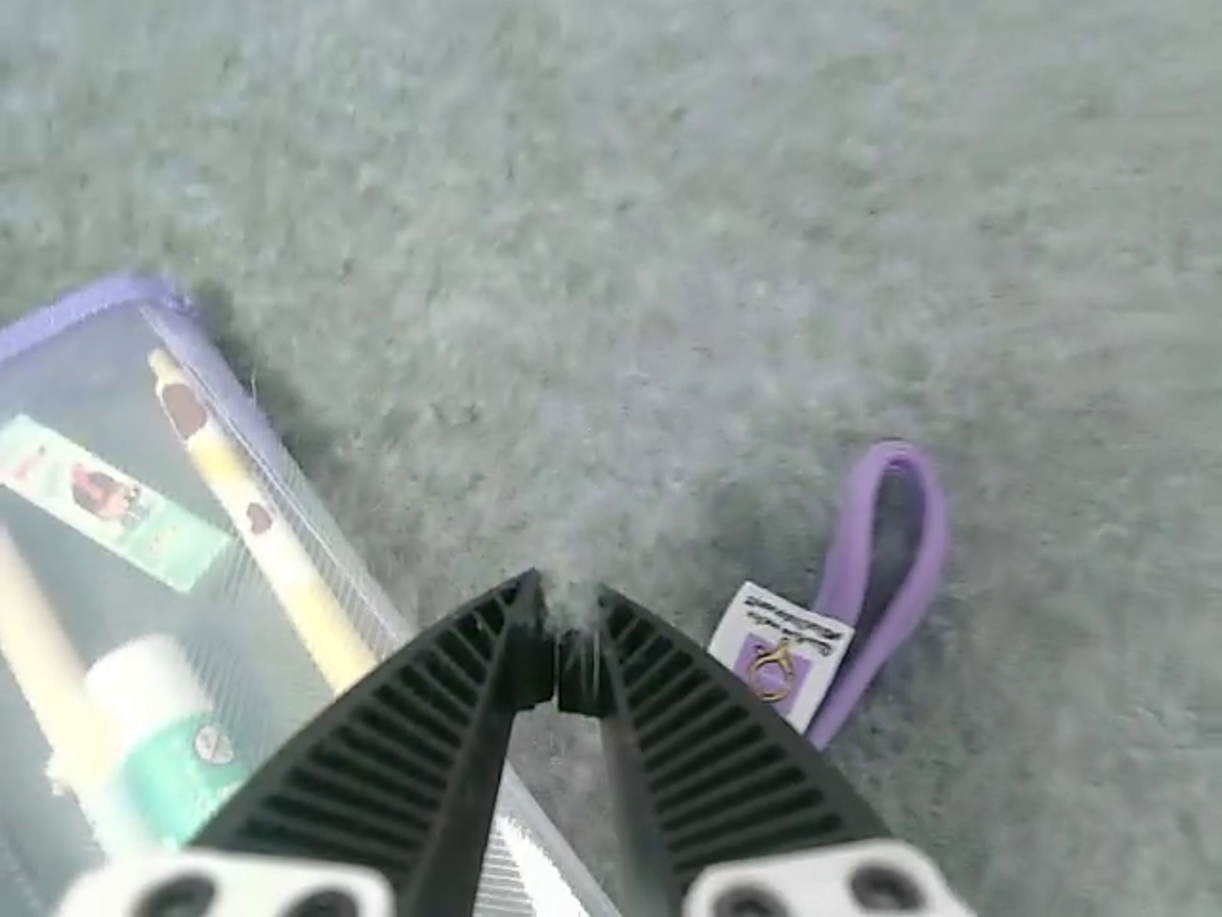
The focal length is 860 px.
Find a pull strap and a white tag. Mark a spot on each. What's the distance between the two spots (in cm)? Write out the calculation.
Pull strap: pixel (884, 625), depth ≈ 21.5 cm
White tag: pixel (783, 648), depth ≈ 21.1 cm
Gap in the image plane ≈ 2.6 cm
Depth gap = 21.5 - 21.1 = 0.4 cm
Straight-line distance = √(gap in the image plane² + depth gap²) = √(2.6² + 0.4²) = 2.6 cm
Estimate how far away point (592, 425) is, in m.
0.233
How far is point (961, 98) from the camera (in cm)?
28.9
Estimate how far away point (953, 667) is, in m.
0.212
